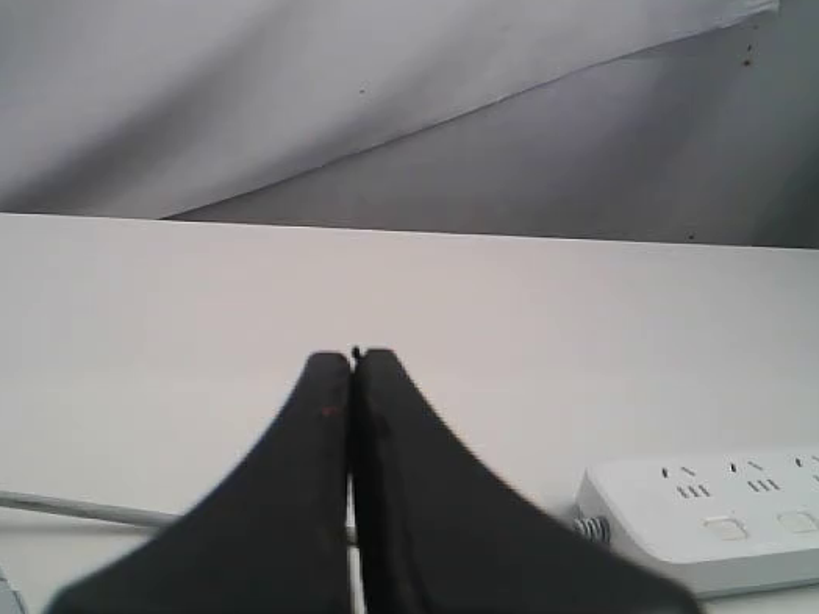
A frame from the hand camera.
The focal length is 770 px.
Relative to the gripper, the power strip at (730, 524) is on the right.
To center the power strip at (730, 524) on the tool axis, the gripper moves 0.182 m to the right and 0.188 m down.
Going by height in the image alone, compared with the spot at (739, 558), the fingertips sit higher.
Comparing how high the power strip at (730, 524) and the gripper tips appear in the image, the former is lower.
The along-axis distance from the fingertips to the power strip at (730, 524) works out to 0.197 m.
